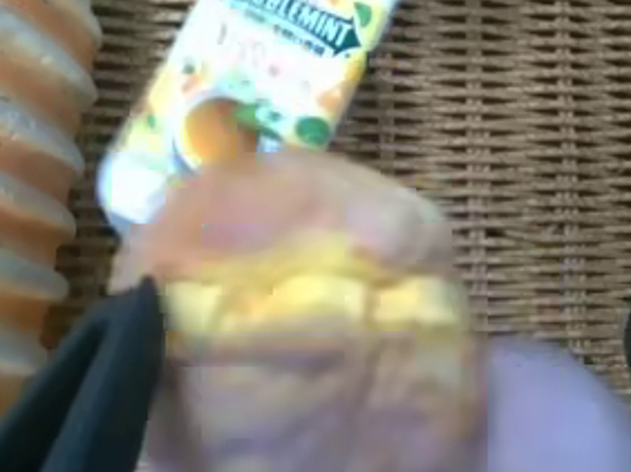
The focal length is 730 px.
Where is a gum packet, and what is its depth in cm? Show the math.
Location: (267, 50)
Endpoints: (167, 52), (324, 142)
Apparent size = √((324 − 167)² + (142 − 52)²) = 181 px
Real size ≈ 4.1 cm
Distance = focal length × real size / apparent size = 730 × 4.1 / 181 = 16.5 cm
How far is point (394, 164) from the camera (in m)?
0.220
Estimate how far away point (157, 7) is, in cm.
20.9
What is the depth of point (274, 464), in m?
0.126
